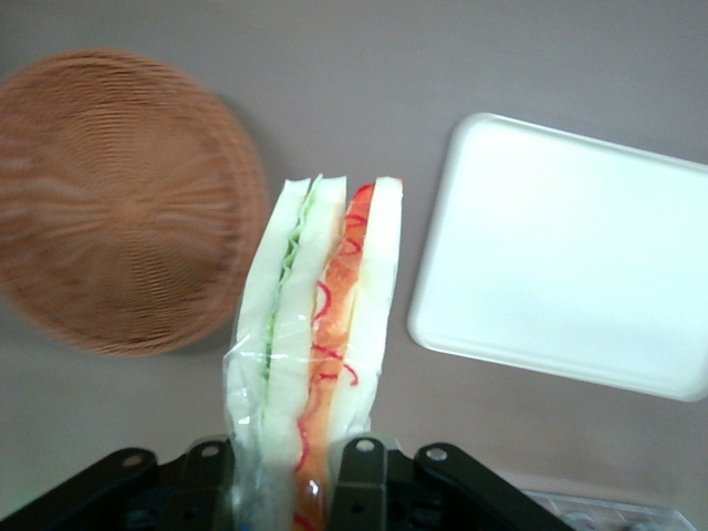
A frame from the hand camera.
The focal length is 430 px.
**What distance separates point 585,111 from the camera?**
45.0 cm

**From the camera, how far is point 25,62?**
43.1 cm

**How far is it from point 394,128 over to point 655,264?**
33.4 cm

**Estimate the real-world distance between point 627,510 and point 270,424.**
63.2 cm

